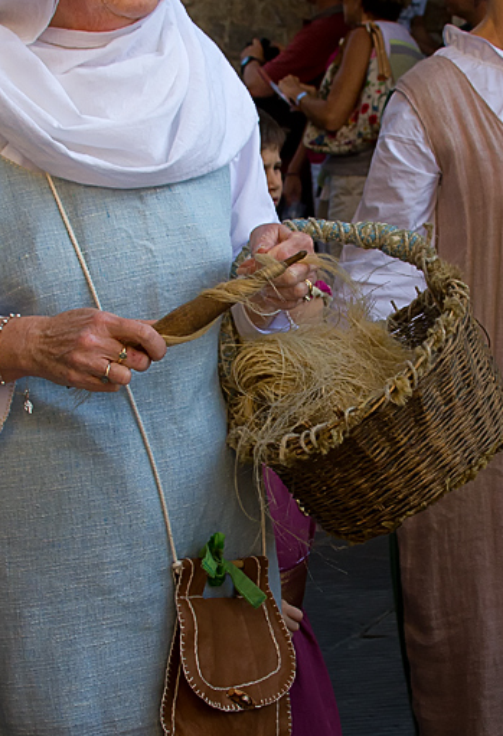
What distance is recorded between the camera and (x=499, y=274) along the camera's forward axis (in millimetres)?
2857

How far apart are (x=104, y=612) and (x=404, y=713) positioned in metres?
2.35

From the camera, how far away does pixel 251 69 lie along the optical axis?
7.98 m

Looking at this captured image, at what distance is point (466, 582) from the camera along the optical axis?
2906 millimetres

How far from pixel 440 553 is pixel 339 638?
1.93m

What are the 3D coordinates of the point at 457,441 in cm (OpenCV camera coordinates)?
(30, 11, 200)

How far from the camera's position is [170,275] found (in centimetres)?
203

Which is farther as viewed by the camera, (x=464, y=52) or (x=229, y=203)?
(x=464, y=52)

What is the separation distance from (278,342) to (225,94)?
429 millimetres

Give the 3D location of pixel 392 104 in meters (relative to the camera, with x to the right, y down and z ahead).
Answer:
(0.31, -0.58, 2.99)

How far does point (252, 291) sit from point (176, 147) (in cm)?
26

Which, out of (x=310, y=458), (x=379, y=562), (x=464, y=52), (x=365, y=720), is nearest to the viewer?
(x=310, y=458)

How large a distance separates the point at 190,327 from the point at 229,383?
8.7 inches

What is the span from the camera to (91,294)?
197cm

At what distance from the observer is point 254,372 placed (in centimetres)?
205

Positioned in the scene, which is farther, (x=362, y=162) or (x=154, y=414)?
(x=362, y=162)

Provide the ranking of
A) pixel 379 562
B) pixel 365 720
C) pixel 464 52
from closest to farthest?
1. pixel 464 52
2. pixel 365 720
3. pixel 379 562

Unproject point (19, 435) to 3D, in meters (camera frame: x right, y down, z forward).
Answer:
(-0.33, 0.10, 1.97)

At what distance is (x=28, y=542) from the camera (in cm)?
197

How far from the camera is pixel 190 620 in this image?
199 centimetres

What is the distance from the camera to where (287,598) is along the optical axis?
9.12ft

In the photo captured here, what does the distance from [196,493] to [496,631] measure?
1.11m
